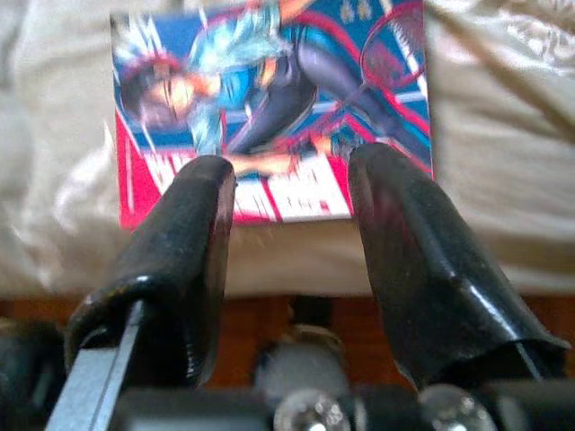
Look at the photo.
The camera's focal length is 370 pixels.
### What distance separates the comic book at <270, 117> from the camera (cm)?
24.5 centimeters

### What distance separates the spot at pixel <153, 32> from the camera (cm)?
25.7 centimeters

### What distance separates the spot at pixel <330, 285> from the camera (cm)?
27.2 centimeters

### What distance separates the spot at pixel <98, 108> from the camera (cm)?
27.0 centimeters

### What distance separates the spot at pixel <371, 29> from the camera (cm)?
23.4 centimeters

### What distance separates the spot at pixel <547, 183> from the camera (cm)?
22.5 centimeters

